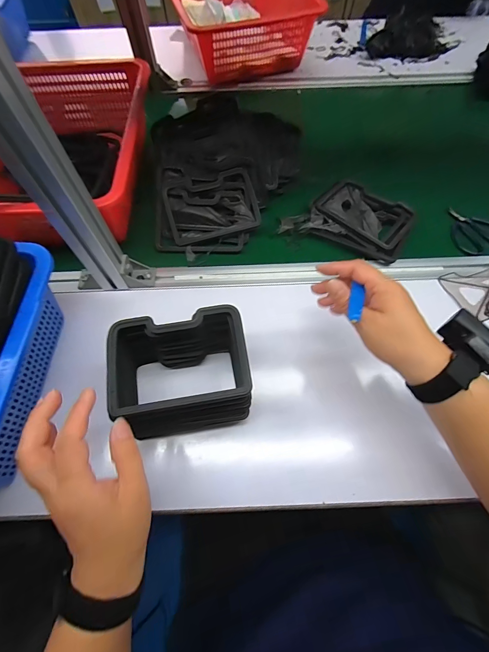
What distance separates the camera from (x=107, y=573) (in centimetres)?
24.2

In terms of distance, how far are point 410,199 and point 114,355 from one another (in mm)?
1130

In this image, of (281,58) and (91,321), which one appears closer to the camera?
(91,321)

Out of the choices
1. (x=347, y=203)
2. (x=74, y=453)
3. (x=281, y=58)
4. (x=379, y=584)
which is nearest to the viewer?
(x=74, y=453)

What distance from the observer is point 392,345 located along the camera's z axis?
0.960ft

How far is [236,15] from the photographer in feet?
2.671

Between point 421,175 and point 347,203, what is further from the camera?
point 421,175

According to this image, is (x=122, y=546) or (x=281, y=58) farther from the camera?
(x=281, y=58)

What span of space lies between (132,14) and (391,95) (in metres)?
0.785

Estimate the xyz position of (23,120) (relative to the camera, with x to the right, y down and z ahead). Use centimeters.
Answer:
(-18.8, -17.4, 26.2)

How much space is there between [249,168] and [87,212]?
10.58 inches

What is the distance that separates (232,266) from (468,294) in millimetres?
362

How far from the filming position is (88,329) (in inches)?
18.62

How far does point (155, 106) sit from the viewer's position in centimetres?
71.7

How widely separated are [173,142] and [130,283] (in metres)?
0.258

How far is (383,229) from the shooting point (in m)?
0.515

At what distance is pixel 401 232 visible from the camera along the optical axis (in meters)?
0.506

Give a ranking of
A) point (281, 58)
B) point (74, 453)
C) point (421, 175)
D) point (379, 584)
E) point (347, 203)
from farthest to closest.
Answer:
point (421, 175) > point (281, 58) > point (347, 203) > point (379, 584) > point (74, 453)

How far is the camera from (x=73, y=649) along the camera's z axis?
253 mm

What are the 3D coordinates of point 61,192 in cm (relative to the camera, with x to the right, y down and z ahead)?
(-18.9, -13.9, 31.9)

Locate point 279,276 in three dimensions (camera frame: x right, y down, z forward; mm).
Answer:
(55, -78, 483)

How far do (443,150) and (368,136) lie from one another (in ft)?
1.020

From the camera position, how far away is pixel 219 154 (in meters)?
0.511
